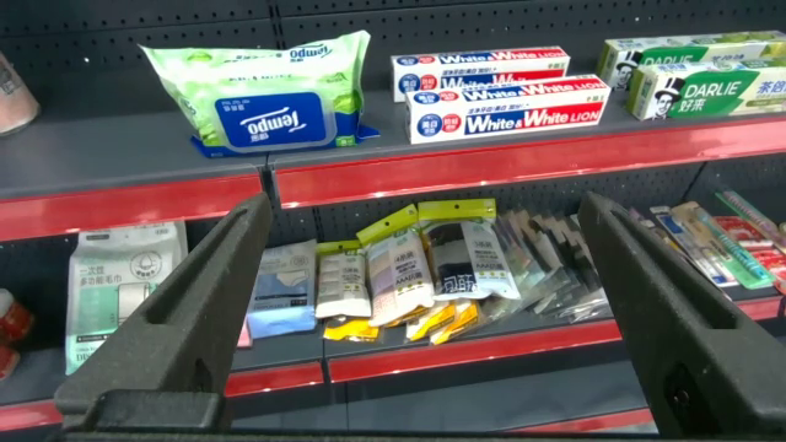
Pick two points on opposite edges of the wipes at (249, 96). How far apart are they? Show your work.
Physical span ≈ 16.7 cm
Opposite edges: (176, 101), (361, 89)
Apparent span = √((361 - 176)² + (101 - 89)²) = 185 px
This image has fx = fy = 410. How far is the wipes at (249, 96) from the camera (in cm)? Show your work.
Depth = focal length × physical span / apparent span = 410 × 16.7 / 185 = 37.0 cm
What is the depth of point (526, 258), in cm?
76.5
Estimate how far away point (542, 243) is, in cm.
79.1
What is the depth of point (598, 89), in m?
0.410
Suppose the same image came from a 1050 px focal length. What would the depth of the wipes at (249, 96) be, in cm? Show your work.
Depth = focal length × physical span / apparent span = 1050 × 16.7 / 185 = 94.8 cm
